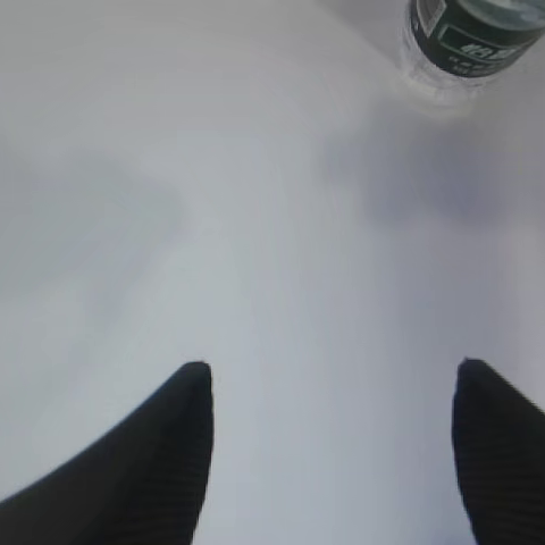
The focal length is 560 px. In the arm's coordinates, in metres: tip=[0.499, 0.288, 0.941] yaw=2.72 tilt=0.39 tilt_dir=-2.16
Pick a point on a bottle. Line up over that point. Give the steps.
Bottle: at (460, 42)
Where the gripper would land: (306, 324)
Offset right in the image ≈ 0.057 m
Offset up in the image ≈ 0.118 m
Image right, in the arm's axes = (cos(yaw), sin(yaw)) = (cos(2.72), sin(2.72)) = (-0.912, 0.409)
Image up, in the arm's axes = (-sin(yaw), cos(yaw)) = (-0.409, -0.912)
Move = offset right × image right + offset up × image up = 0.057 × (-0.912, 0.409) + 0.118 × (-0.409, -0.912) = (-0.100, -0.084) m
Target = tip + move = (0.499, 0.288) + (-0.100, -0.084) = (0.399, 0.204) m
Distance to move = √((-0.100)² + (-0.084)²) = 0.131 m
Lined up before moving (within 0.02 m)? 0.131 ≥ 0.02, so no
